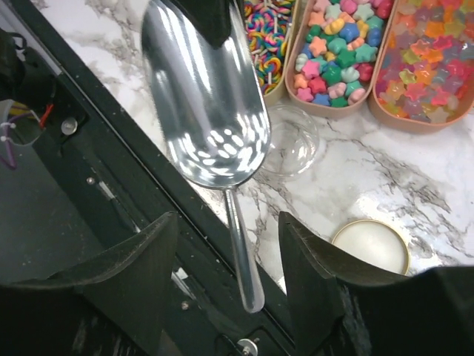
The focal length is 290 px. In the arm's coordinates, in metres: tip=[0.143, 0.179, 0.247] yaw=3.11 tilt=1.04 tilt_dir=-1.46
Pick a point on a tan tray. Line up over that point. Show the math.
Tan tray: at (320, 110)
Spot straight below the gripper: (279, 221)
Gap right in the picture ~ 0.058 m
Gap up in the picture ~ 0.132 m
Picture right, in the arm's axes = (cos(yaw), sin(yaw)) = (cos(3.11), sin(3.11)) = (-1.000, 0.032)
Picture up, in the arm's axes = (-sin(yaw), cos(yaw)) = (-0.032, -1.000)
Move = gap right * picture right + gap up * picture up = 0.058 * (-1.000, 0.032) + 0.132 * (-0.032, -1.000) = (-0.062, -0.130) m
New position = tip + move = (0.143, 0.179) + (-0.062, -0.130) = (0.081, 0.049) m
Length of the move = sqrt((-0.062)**2 + (-0.130)**2) = 0.144 m
Lined up already (within 0.02 m)? 0.144 >= 0.02, so no
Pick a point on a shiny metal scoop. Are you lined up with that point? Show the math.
Shiny metal scoop: at (209, 105)
Spot straight below the gripper: (279, 221)
Gap right in the picture ~ -0.006 m
Gap up in the picture ~ 0.057 m
Picture right, in the arm's axes = (cos(yaw), sin(yaw)) = (cos(3.11), sin(3.11)) = (-1.000, 0.032)
Picture up, in the arm's axes = (-sin(yaw), cos(yaw)) = (-0.032, -1.000)
Move = gap right * picture right + gap up * picture up = -0.006 * (-1.000, 0.032) + 0.057 * (-0.032, -1.000) = (0.004, -0.057) m
New position = tip + move = (0.143, 0.179) + (0.004, -0.057) = (0.147, 0.122) m
Length of the move = sqrt(0.004**2 + (-0.057)**2) = 0.057 m
Lined up (within 0.02 m)? 0.057 >= 0.02, so no
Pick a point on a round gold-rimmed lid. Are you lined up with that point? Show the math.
Round gold-rimmed lid: at (367, 239)
Spot straight below the gripper: (279, 221)
Gap right in the picture ~ 0.105 m
Gap up in the picture ~ -0.023 m
Picture right, in the arm's axes = (cos(yaw), sin(yaw)) = (cos(3.11), sin(3.11)) = (-1.000, 0.032)
Picture up, in the arm's axes = (-sin(yaw), cos(yaw)) = (-0.032, -1.000)
Move = gap right * picture right + gap up * picture up = 0.105 * (-1.000, 0.032) + (-0.023) * (-0.032, -1.000) = (-0.104, 0.026) m
New position = tip + move = (0.143, 0.179) + (-0.104, 0.026) = (0.039, 0.205) m
Length of the move = sqrt((-0.104)**2 + 0.026**2) = 0.107 m
Lined up (within 0.02 m)? 0.107 >= 0.02, so no
